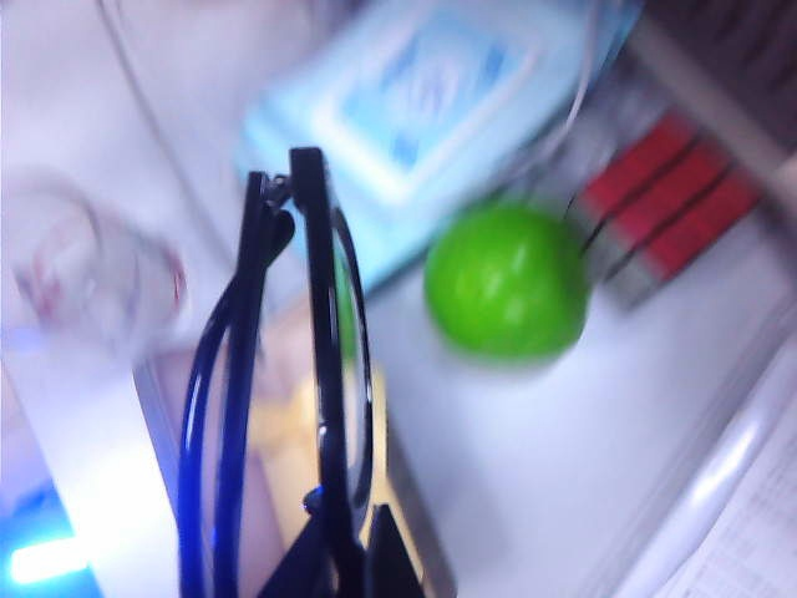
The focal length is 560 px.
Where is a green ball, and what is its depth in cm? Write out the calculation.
Pixel: (507, 292)
Edge pixels: (425, 279), (585, 279)
Apparent size = 585 − 425 = 160 px
Real size ≈ 7.2 cm
Distance = focal length × real size / apparent size = 560 × 7.2 / 160 = 25.2 cm
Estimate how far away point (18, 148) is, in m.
0.379
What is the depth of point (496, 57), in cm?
29.8
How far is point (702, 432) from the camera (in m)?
0.284
